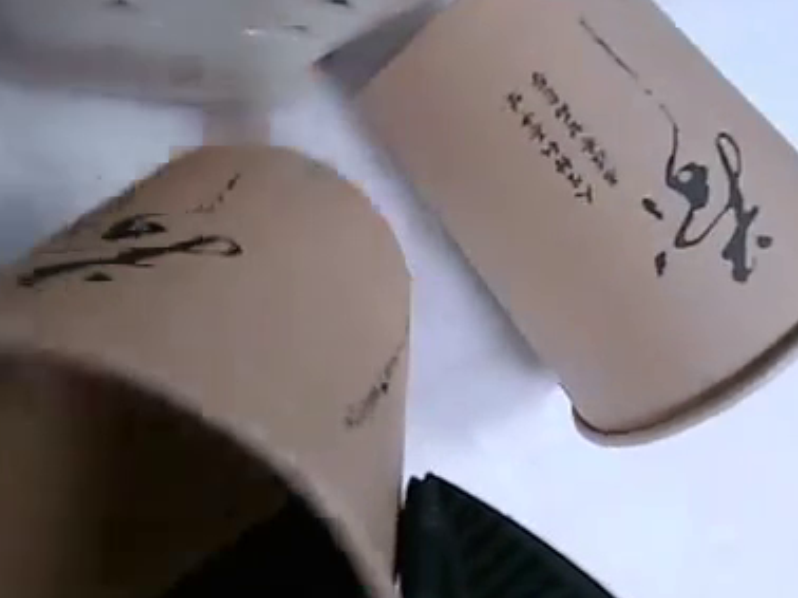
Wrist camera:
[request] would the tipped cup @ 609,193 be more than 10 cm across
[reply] No
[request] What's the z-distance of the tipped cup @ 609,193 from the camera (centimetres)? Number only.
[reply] 16.5
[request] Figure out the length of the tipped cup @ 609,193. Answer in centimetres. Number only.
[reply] 8.5
